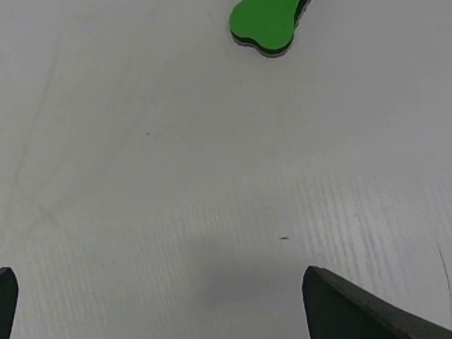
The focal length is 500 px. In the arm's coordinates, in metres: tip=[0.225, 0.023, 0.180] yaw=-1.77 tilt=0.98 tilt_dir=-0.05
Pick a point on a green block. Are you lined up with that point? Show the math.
Green block: at (265, 18)
Where the gripper would land if lowered vertically: (217, 272)
Gap right in the image ≈ 0.032 m
Gap up in the image ≈ 0.153 m
Image right, in the arm's axes = (cos(yaw), sin(yaw)) = (cos(-1.77), sin(-1.77)) = (-0.198, -0.980)
Image up, in the arm's axes = (-sin(yaw), cos(yaw)) = (0.980, -0.198)
Move = gap right · image right + gap up · image up = 0.032 · (-0.198, -0.980) + 0.153 · (0.980, -0.198) = (0.144, -0.062) m
Goal = tip + move = (0.225, 0.023) + (0.144, -0.062) = (0.369, -0.039) m
Length of the move = √(0.144² + (-0.062)²) = 0.157 m
Lined up (within 0.02 m)? 0.157 ≥ 0.02, so no
